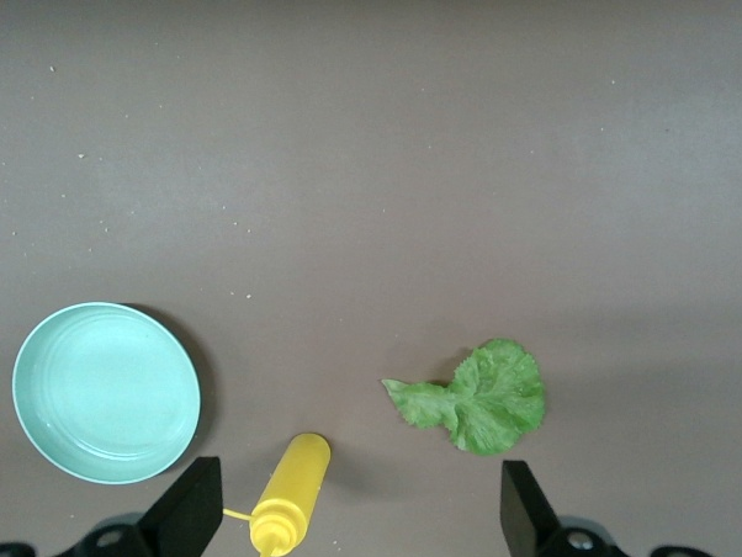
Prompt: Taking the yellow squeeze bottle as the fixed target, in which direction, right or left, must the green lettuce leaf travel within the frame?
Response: left

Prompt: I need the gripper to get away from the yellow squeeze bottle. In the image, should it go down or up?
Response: up

